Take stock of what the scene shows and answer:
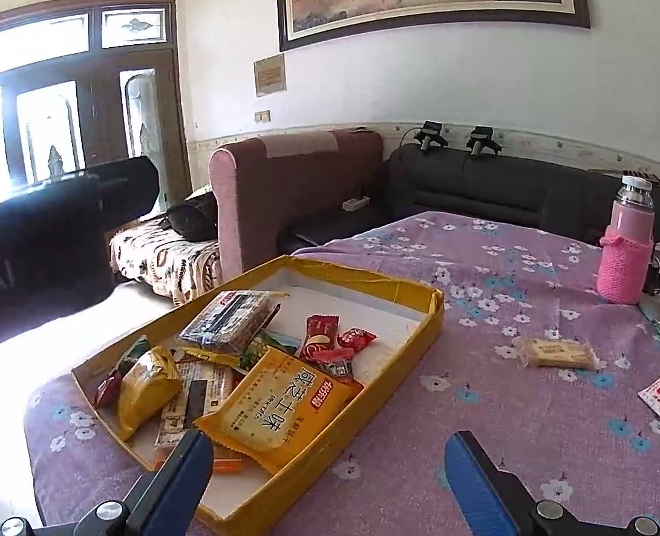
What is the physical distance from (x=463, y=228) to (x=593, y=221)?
93.5 cm

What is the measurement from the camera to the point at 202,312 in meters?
0.360

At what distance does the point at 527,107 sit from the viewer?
1.505 metres

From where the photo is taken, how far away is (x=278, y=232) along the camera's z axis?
1649mm

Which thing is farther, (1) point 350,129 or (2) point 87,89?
(2) point 87,89

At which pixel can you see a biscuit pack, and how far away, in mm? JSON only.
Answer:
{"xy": [556, 352], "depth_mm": 323}

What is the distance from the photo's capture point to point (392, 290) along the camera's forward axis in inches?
16.78

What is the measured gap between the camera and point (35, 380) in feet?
5.052

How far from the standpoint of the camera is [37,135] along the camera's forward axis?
2140mm

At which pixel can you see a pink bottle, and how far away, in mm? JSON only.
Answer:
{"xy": [626, 246], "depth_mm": 400}

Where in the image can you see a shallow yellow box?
(381, 370)

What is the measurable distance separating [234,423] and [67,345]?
2285 millimetres

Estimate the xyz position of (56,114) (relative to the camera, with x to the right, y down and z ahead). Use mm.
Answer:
(-2146, -1362, 2221)

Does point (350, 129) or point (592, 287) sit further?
point (350, 129)

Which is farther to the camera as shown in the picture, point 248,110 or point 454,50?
point 248,110

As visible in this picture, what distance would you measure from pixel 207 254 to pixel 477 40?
68.71 inches

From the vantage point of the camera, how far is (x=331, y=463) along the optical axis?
23.4cm

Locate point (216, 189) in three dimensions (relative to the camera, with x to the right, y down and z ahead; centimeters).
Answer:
(-47.6, -34.9, 152.2)

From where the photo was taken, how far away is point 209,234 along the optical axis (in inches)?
79.93

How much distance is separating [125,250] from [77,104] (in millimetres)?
1403
